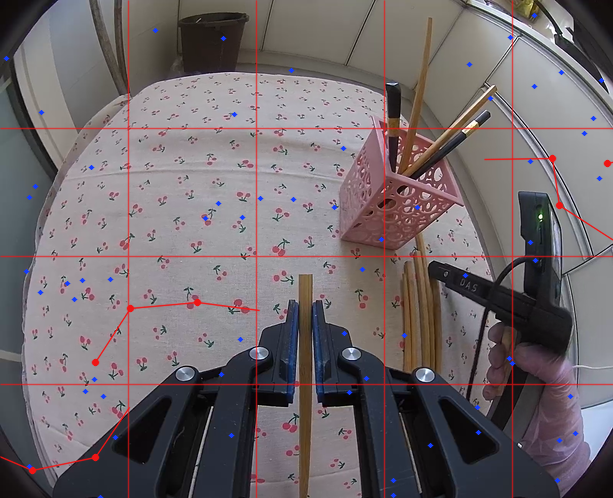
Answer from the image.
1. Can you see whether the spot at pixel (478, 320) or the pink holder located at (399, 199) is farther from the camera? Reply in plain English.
The spot at pixel (478, 320) is farther.
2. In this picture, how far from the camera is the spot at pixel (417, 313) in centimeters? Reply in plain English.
Maybe 22.5 cm.
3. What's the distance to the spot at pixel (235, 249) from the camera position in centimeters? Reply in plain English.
Roughly 20.5 cm.
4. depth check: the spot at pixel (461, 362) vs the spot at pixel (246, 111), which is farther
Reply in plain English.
Farther: the spot at pixel (246, 111)
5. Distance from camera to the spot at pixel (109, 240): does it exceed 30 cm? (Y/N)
N.
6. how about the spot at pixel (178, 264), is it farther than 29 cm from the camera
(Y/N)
N.
